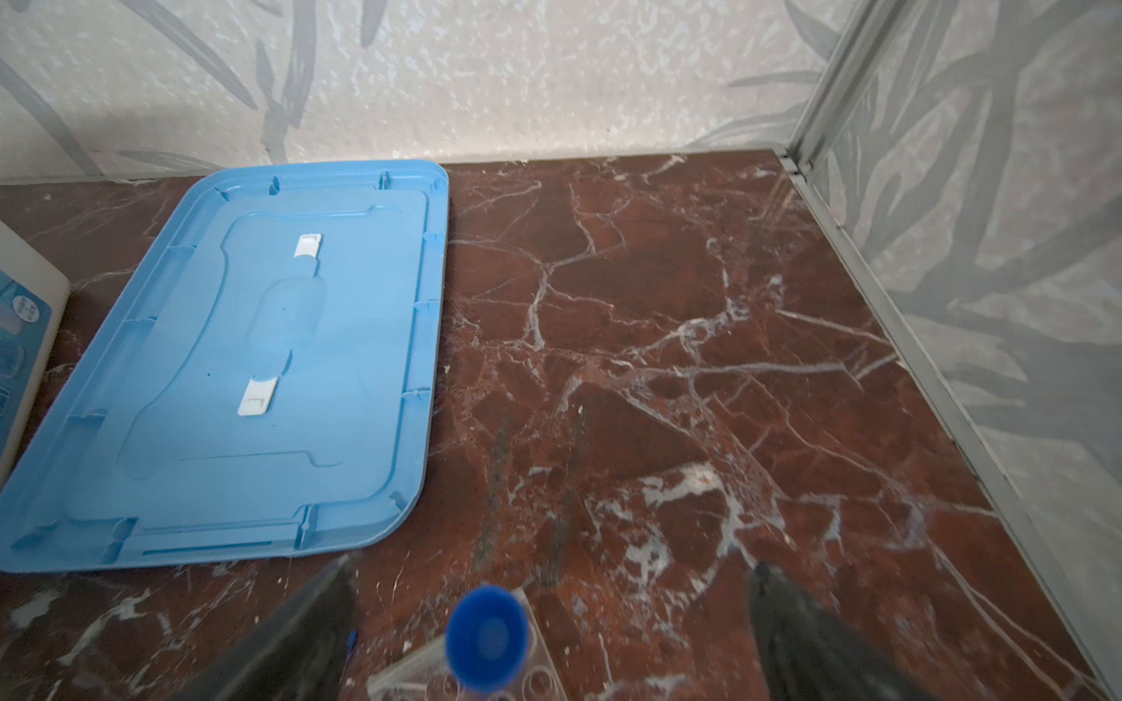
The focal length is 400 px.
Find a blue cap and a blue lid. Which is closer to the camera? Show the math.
Blue cap: at (488, 626), depth ~ 7.5 cm
Blue lid: at (231, 436), depth ~ 26.2 cm
Depths: 7.5 < 26.2
Closer to the camera: blue cap
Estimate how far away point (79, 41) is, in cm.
35.4
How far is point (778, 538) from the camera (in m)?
0.234
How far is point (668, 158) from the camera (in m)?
0.426
